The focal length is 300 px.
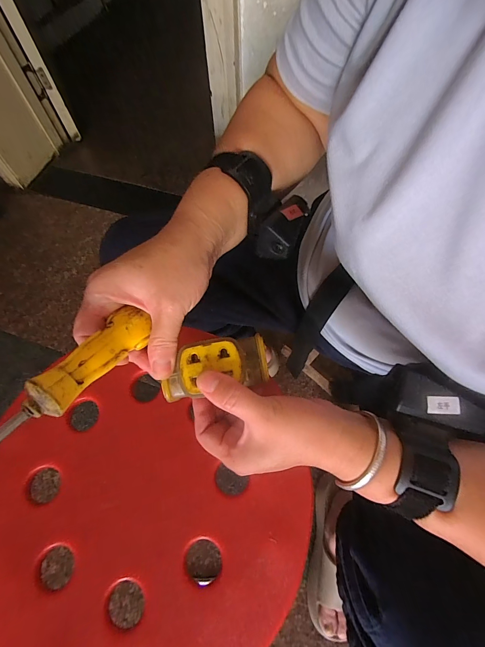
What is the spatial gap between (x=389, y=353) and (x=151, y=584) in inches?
11.77

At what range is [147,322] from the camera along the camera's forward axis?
0.706 feet

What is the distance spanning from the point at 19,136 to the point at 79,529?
126.9 cm

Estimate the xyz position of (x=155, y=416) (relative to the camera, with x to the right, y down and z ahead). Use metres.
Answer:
(-0.087, 0.093, 0.298)

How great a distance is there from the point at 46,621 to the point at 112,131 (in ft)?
5.01

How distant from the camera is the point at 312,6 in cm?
20.4

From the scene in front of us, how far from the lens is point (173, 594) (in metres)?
0.23

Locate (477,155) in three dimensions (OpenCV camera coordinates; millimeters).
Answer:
(123, -88, 157)

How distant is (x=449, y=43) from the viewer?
145mm

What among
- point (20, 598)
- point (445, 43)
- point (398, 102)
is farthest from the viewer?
point (20, 598)

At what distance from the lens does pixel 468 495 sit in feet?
0.63

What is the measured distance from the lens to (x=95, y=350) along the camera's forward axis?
189 millimetres

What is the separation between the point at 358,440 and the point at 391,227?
14.3 centimetres

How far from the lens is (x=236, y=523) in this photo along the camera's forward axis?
0.830 ft

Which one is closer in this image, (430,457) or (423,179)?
(423,179)

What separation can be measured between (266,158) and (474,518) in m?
0.30

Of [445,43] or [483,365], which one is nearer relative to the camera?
[445,43]

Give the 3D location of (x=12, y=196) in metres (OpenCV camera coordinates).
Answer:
(-0.777, -0.428, 1.013)

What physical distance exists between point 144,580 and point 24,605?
0.305ft

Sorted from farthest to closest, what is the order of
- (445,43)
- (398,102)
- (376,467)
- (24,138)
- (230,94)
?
(24,138)
(230,94)
(376,467)
(398,102)
(445,43)

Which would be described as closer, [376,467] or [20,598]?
[376,467]

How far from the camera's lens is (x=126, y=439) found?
0.29 metres

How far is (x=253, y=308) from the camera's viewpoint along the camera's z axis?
442 mm
